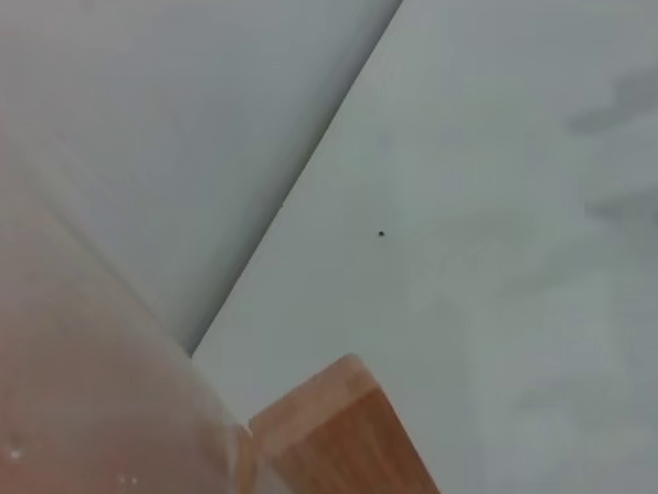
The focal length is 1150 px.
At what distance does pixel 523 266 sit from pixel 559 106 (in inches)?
3.23

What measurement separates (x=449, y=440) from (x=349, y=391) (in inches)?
5.27

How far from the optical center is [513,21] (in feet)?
1.684

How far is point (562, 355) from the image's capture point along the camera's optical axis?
39.4 centimetres

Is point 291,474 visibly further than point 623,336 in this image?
No

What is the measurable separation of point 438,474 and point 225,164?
0.567ft

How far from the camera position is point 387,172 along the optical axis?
48.2 cm

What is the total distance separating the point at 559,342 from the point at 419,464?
0.128 metres

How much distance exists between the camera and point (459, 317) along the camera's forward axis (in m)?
0.421

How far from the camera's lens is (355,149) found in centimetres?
50.0

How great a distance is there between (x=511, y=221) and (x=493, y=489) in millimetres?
115

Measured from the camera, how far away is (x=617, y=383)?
380 mm

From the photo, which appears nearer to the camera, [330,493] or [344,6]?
[330,493]

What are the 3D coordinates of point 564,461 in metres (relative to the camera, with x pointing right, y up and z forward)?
(0.077, -0.070, 0.368)

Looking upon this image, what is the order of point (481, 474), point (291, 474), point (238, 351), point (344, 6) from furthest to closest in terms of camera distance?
point (344, 6), point (238, 351), point (481, 474), point (291, 474)

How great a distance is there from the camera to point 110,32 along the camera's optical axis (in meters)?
0.429

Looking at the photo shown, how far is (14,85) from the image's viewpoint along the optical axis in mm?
399

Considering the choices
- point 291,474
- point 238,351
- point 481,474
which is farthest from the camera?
point 238,351

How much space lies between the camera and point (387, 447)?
10.87 inches

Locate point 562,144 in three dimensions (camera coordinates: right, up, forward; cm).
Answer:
(9.3, 4.1, 45.7)

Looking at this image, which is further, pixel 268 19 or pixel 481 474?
pixel 268 19

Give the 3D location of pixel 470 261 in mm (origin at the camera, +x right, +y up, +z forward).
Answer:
(54, -5, 435)

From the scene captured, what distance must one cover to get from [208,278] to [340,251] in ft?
0.198
